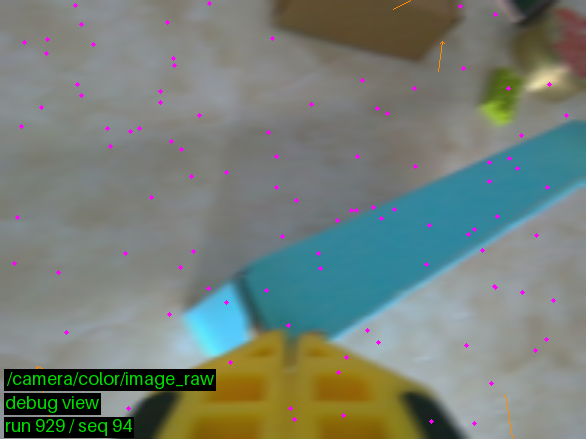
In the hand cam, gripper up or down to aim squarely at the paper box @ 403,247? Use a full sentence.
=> In the camera picture, the vertical way to aim at the paper box @ 403,247 is up.
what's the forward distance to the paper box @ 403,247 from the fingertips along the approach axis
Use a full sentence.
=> Ignoring sideways offset, the paper box @ 403,247 is ahead of the fingertips along the gripper's pointing direction by 1.4 inches.
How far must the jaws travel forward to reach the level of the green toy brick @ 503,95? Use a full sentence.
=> The forward distance from the fingertips along the gripper's pointing direction to the green toy brick @ 503,95 is 12.3 inches.
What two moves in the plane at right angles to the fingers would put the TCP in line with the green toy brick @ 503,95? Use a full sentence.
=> The end effector points straight at the green toy brick @ 503,95 after shifting 8.5 inches right and 1.1 inches up.
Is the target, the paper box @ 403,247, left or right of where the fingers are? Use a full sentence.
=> Measured against the claw, the paper box @ 403,247 lies right.
